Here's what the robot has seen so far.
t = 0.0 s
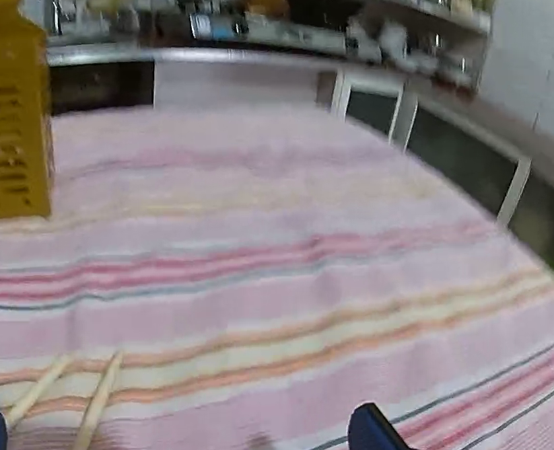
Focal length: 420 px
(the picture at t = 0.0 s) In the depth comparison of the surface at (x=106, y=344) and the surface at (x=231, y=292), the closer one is the surface at (x=106, y=344).
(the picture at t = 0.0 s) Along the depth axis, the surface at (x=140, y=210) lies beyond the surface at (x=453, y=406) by 9 cm.
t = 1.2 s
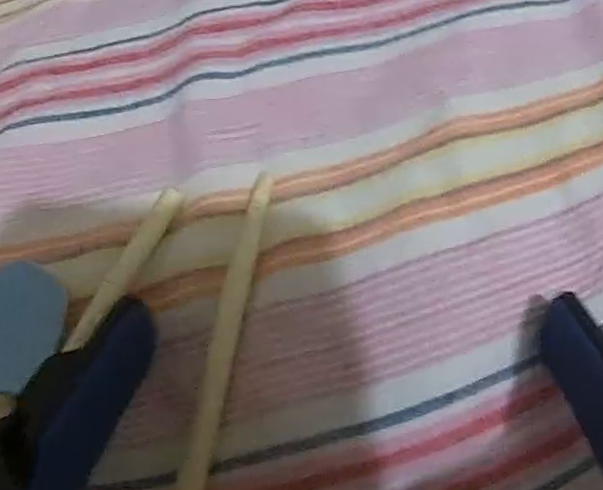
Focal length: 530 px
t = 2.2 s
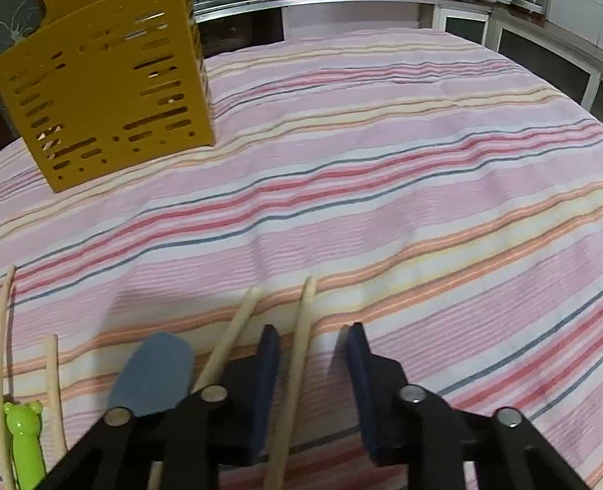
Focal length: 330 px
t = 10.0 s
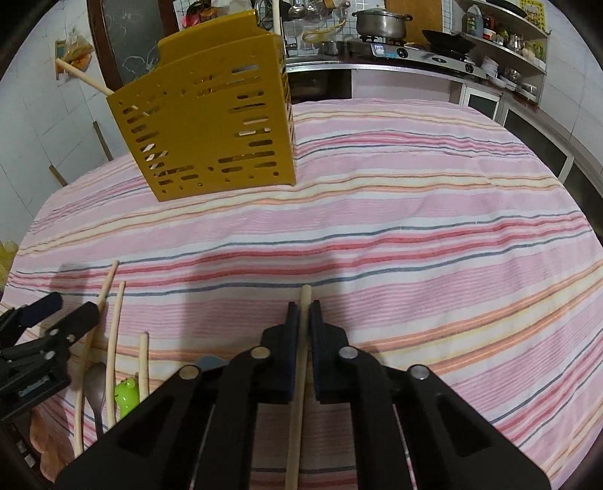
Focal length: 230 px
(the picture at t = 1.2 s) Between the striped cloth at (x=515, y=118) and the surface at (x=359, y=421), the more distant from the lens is the striped cloth at (x=515, y=118).
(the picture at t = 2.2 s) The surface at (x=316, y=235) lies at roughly 16 cm from the camera.
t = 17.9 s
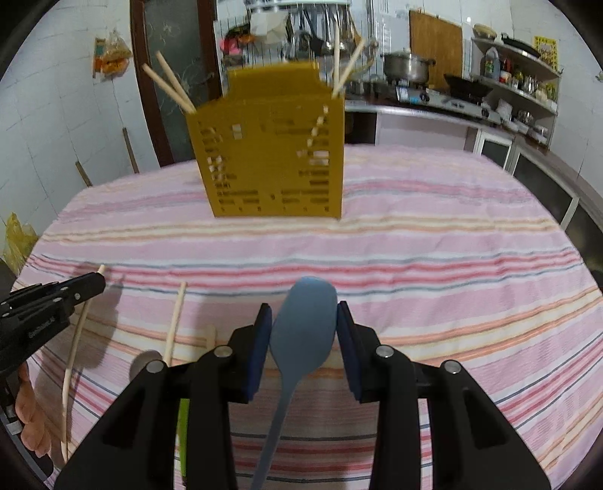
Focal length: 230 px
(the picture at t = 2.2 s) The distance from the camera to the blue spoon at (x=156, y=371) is 12 cm.
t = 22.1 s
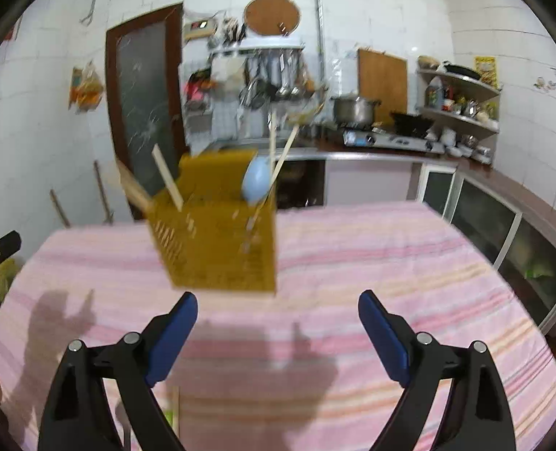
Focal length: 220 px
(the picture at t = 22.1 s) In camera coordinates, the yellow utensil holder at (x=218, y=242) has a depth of 24 cm.
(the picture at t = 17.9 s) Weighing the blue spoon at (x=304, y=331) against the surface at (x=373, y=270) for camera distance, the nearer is the blue spoon at (x=304, y=331).
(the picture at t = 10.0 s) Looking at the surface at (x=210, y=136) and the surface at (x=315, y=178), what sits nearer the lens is the surface at (x=210, y=136).
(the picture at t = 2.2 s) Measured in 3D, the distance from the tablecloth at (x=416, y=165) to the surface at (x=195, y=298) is 15 cm.
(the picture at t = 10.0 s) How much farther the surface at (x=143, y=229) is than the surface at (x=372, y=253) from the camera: 4 cm.
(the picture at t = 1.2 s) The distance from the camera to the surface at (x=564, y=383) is 10 cm.
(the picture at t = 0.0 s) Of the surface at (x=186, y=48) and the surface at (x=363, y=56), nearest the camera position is the surface at (x=186, y=48).
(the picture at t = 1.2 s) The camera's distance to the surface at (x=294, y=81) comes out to 15 cm.
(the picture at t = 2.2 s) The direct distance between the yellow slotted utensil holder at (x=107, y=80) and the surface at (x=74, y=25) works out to 5 cm.
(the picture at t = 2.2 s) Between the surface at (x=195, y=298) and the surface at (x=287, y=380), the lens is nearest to the surface at (x=287, y=380).
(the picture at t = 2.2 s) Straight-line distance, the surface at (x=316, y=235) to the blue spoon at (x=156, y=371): 10 cm.
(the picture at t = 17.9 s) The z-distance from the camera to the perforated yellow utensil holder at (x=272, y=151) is 20 cm.
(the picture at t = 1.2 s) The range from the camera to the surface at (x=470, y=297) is 12 cm.
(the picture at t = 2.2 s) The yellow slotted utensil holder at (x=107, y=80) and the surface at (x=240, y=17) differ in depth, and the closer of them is the yellow slotted utensil holder at (x=107, y=80).
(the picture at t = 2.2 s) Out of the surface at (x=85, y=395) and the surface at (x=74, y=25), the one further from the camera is the surface at (x=74, y=25).
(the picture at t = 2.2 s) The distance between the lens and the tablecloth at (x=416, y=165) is 19 cm.
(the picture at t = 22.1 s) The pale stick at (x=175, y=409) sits 14 cm from the camera.
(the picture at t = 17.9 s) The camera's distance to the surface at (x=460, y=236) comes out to 21 cm.
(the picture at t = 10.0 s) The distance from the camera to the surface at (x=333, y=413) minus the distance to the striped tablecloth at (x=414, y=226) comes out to -6 cm.
